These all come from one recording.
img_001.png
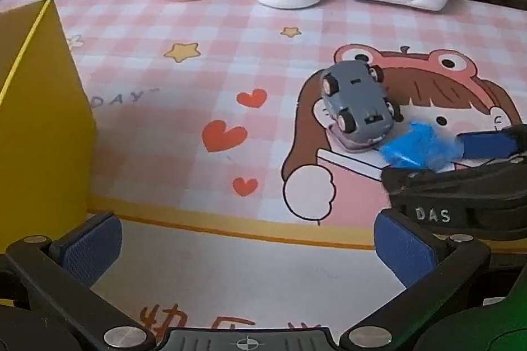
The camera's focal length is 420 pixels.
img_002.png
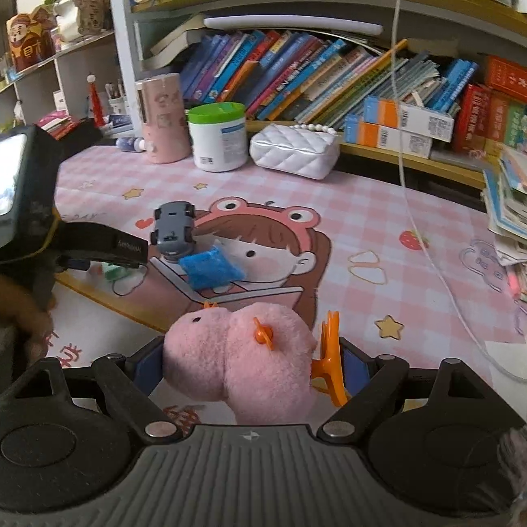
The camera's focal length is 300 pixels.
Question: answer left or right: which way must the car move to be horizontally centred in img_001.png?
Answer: left

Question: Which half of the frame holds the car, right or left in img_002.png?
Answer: left

